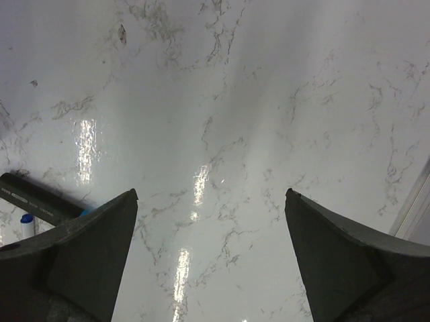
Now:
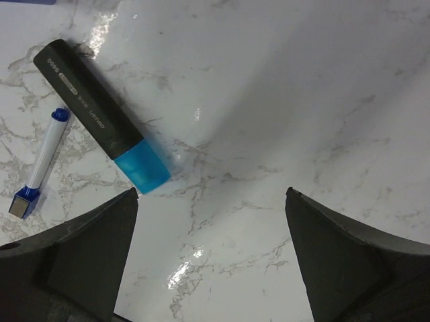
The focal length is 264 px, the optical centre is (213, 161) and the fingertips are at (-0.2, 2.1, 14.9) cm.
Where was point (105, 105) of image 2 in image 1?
[48, 201]
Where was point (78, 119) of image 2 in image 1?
[36, 216]
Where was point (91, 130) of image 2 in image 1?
[47, 220]
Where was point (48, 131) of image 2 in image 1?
[23, 232]
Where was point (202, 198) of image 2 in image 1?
[148, 234]
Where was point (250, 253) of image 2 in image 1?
[207, 260]
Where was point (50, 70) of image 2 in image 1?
[6, 194]
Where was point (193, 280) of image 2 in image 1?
[181, 301]
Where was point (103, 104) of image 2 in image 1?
[46, 201]
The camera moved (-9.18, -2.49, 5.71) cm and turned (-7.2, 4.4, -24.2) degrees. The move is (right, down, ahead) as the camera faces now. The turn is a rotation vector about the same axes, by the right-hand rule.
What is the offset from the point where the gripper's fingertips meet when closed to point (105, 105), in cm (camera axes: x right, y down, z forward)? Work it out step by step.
Match in image 1: (48, 201)
Lens distortion: small
Without the rotation = (48, 201) rotated by (7.2, -4.4, 24.2) degrees = (23, 90)
Disparity in x = 23 - 105 = -82 px
Pixels from centre = 23 - 213 = -190 px
Depth = (focal length · move right - pixels from centre · move ahead) / disparity = (264 · (-9.18) - (-190) · 5.71) / (-82) = (-2423.52 - (-1084.9)) / (-82) = -1338.62 / (-82) = 16.3 cm
Right of the camera = (x - centre x) · depth / focal length = (105 - 213) · 16.3 / 264 = -6.7 cm
Down from the camera = (y - centre y) · depth / focal length = (105 - 161) · 16.3 / 264 = -3.5 cm
From the fingertips = (right, down, depth) - fingertips = (-6.7, -3.5, 16.3) - (-0.2, 2.1, 14.9) = (-6.5, -5.6, 1.4) cm
Is that point where the fingertips would close? no
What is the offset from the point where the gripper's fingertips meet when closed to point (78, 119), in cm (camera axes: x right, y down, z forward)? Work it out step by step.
Match in image 1: (36, 216)
Lens distortion: small
Without the rotation = (36, 216) rotated by (7.2, -4.4, 24.2) degrees = (5, 100)
Disparity in x = 5 - 78 = -73 px
Pixels from centre = 5 - 213 = -208 px
Depth = (focal length · move right - pixels from centre · move ahead) / disparity = (264 · (-9.18) - (-208) · 5.71) / (-73) = (-2423.52 - (-1187.68)) / (-73) = -1235.84 / (-73) = 16.9 cm
Right of the camera = (x - centre x) · depth / focal length = (78 - 213) · 16.9 / 264 = -8.6 cm
Down from the camera = (y - centre y) · depth / focal length = (119 - 161) · 16.9 / 264 = -2.7 cm
From the fingertips = (right, down, depth) - fingertips = (-8.6, -2.7, 16.9) - (-0.2, 2.1, 14.9) = (-8.4, -4.8, 2.0) cm
Is that point where the fingertips would close? no
